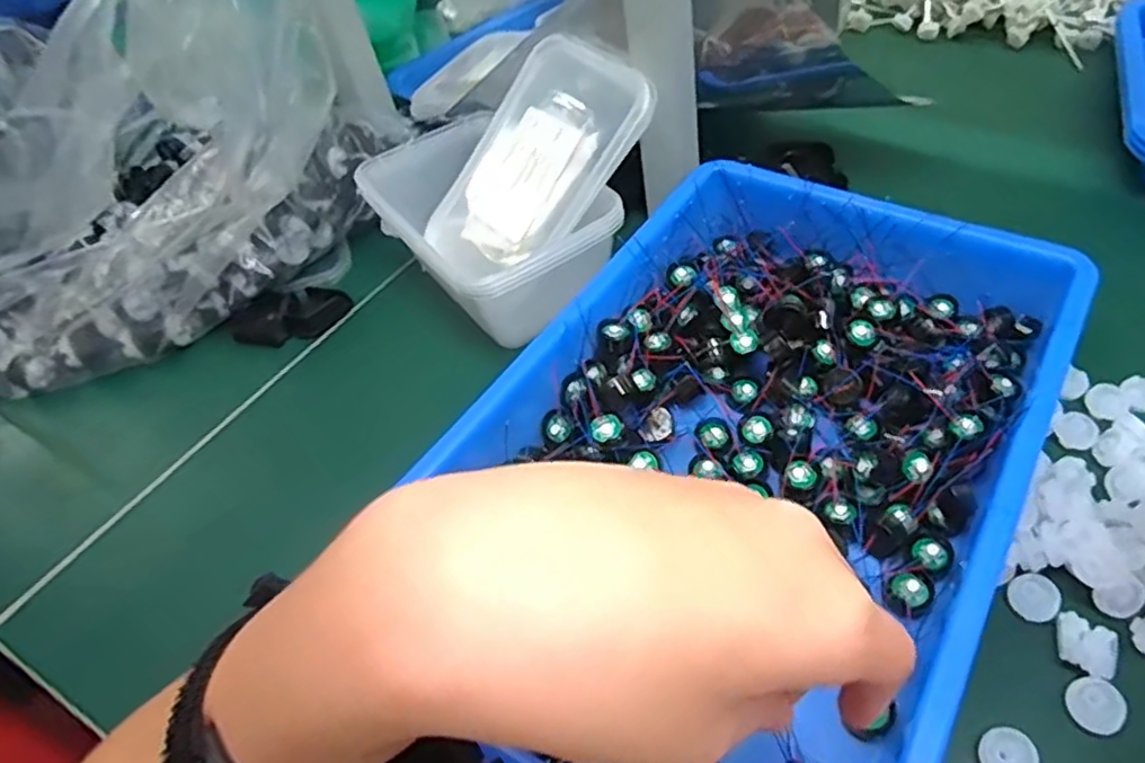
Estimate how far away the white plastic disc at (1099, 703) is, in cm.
29.9
